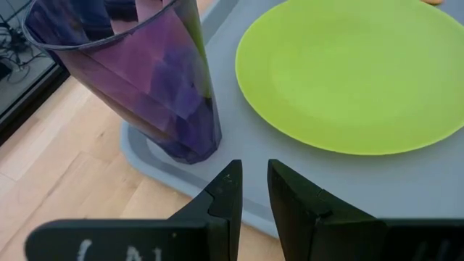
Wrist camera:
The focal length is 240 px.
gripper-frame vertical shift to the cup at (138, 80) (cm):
3.9 up
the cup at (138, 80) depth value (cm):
12.4
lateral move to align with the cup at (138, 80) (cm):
6.1 to the left
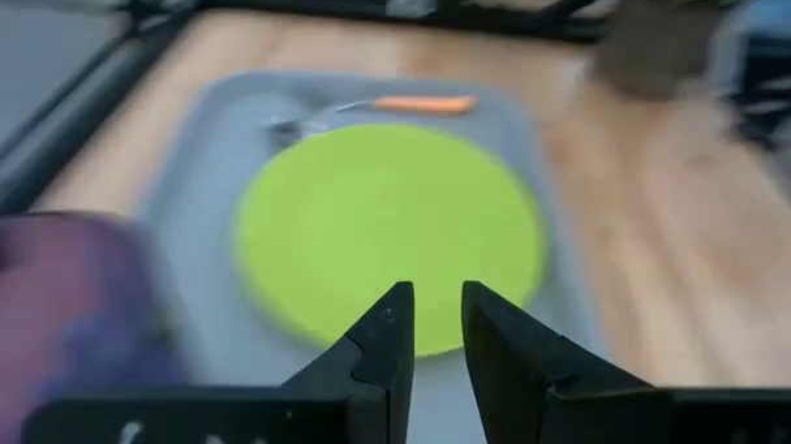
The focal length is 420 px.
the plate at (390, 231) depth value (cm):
35.3
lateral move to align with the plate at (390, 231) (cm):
1.9 to the left
